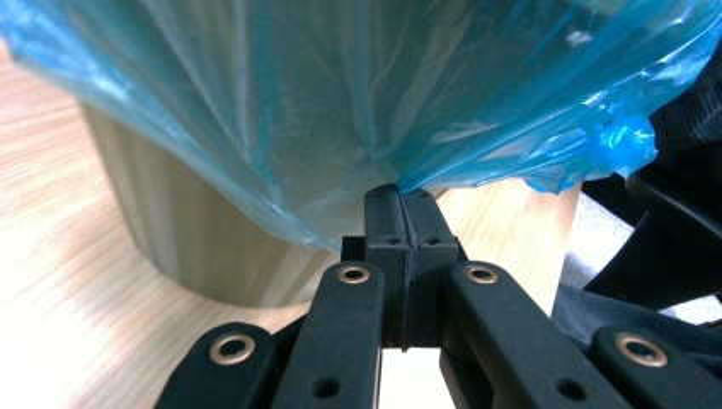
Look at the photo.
> Between point (80, 205) and the bin wall at (171, 230), which is nearer the lens?
The bin wall at (171, 230).
> What's the camera depth reading for point (268, 225)? In centimeters, please.
About 14.1 cm.
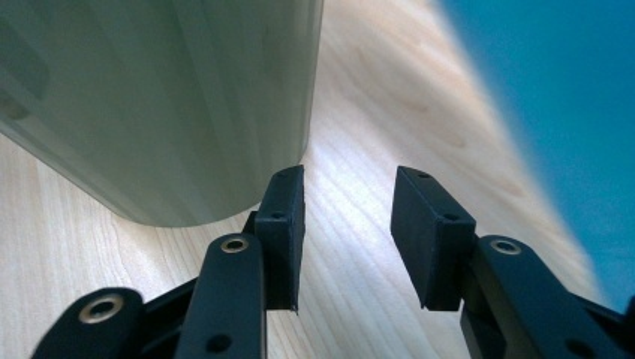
> Between point (193, 74) and the blue bag at (556, 90), which is nearer the lens?
Point (193, 74).
> What's the camera depth reading for point (372, 268)? In centimeters, please.
About 18.4 cm.
